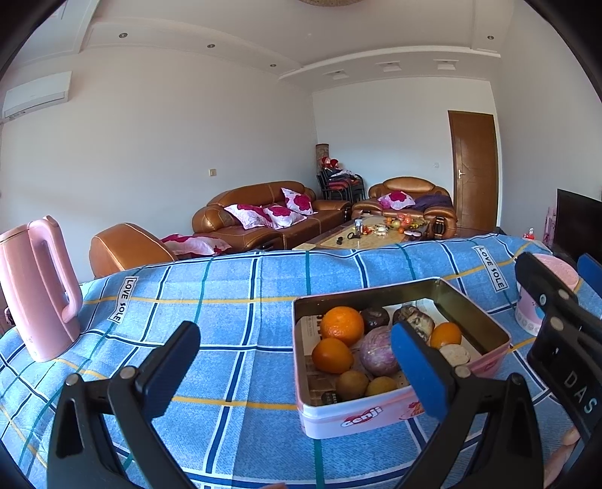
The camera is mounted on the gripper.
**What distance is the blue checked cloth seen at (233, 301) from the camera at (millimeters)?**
309mm

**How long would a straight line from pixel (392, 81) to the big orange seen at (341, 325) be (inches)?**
181.7in

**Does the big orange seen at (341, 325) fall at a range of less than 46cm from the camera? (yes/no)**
Yes

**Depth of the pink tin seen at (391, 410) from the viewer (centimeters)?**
12.7cm

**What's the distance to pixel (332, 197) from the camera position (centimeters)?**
377.5cm

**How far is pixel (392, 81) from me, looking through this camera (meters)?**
2.987m

